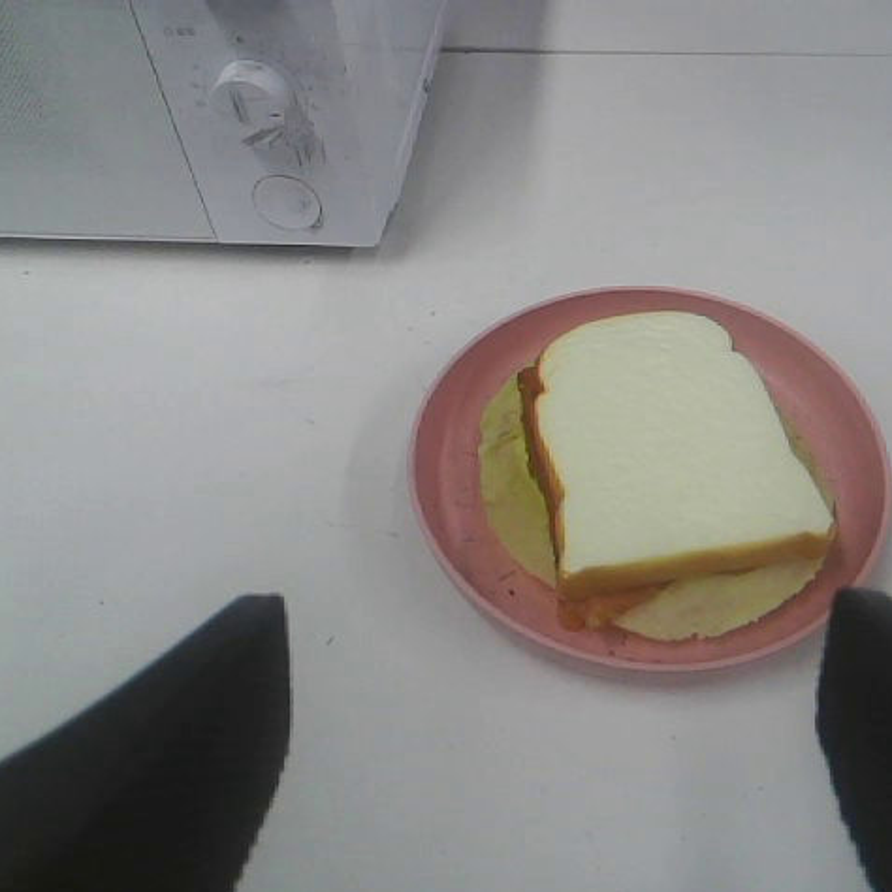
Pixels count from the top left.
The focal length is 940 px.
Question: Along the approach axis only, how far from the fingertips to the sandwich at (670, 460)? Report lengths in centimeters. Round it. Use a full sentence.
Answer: In the gripper's forward direction, the gap from the tips to the sandwich at (670, 460) measures 25 centimeters.

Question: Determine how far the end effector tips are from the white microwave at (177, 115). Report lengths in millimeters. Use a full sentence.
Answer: The white microwave at (177, 115) sits 434 millimeters from the gripper's fingertips.

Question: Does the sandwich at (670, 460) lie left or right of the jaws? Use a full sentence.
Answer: In the photo, the sandwich at (670, 460) is found to the right of the gripper.

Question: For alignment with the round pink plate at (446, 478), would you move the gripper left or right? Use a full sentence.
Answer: In this image, the round pink plate at (446, 478) sits on the gripper's left.

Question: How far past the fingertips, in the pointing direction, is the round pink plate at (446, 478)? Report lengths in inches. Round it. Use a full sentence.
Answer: To be level with the round pink plate at (446, 478), the gripper must still advance 11 inches.

